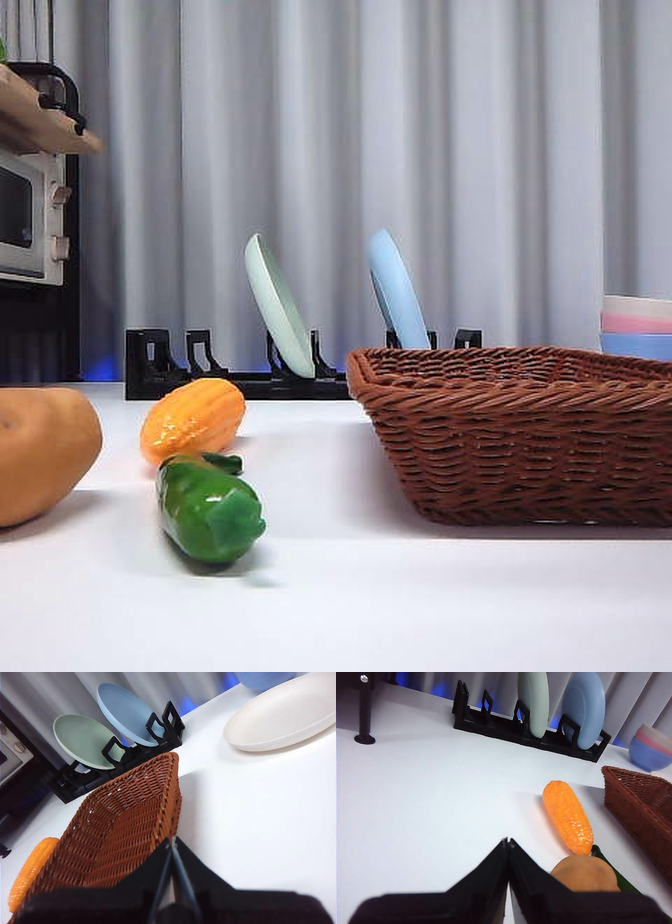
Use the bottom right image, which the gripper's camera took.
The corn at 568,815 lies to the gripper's right.
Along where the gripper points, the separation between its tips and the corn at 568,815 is 17.3 cm.
